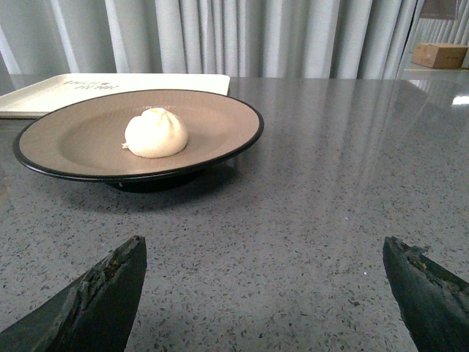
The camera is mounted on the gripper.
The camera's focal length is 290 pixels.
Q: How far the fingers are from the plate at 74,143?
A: 0.252 metres
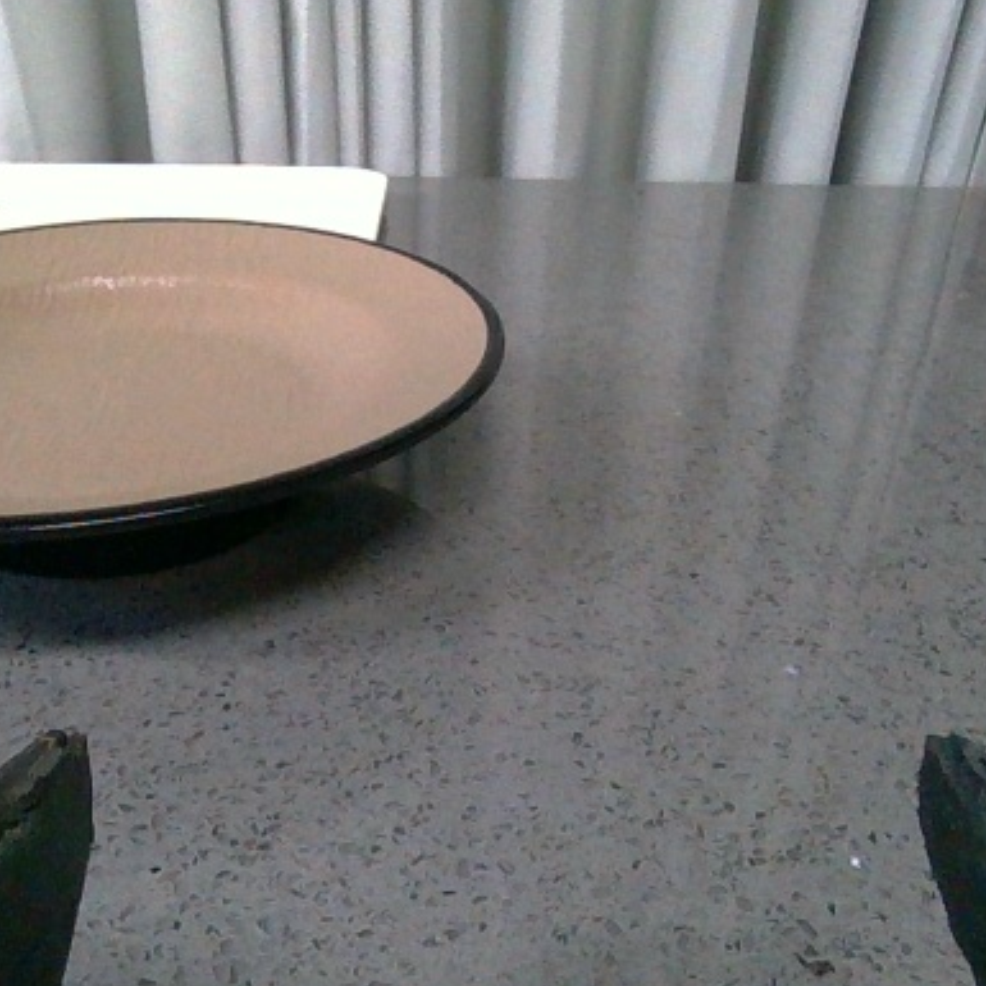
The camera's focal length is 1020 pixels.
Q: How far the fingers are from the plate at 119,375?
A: 0.262 metres
